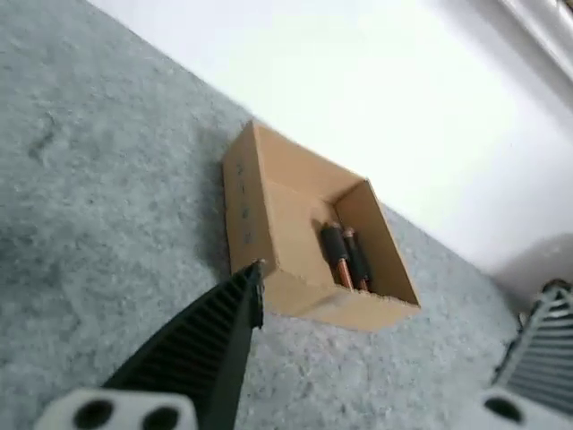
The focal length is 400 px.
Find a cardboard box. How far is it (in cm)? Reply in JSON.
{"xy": [283, 190], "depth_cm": 39.8}
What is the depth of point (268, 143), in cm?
36.1
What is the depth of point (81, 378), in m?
0.19
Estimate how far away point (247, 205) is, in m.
0.30
